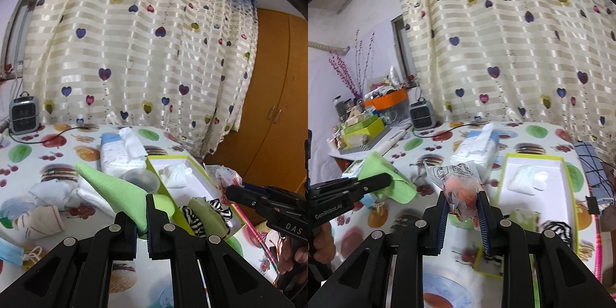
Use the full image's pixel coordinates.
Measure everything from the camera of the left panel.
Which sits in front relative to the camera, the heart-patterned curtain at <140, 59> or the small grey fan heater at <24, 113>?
the small grey fan heater
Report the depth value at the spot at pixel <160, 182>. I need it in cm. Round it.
~32 cm
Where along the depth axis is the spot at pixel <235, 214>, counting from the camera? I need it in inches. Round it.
~12 in
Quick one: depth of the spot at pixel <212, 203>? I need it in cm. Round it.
~32 cm
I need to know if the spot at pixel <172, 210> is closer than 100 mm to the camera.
no
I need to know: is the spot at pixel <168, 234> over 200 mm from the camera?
no
